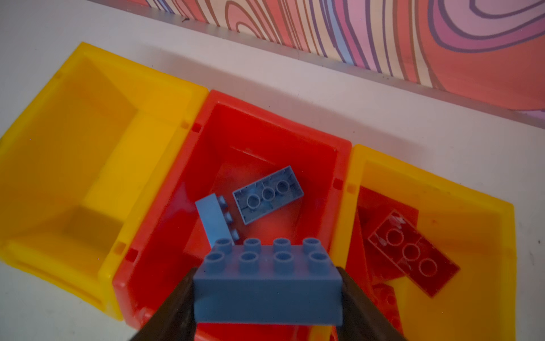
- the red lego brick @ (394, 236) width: 0.031 m.
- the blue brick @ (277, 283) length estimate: 0.062 m.
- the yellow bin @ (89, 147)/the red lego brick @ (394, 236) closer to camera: The red lego brick.
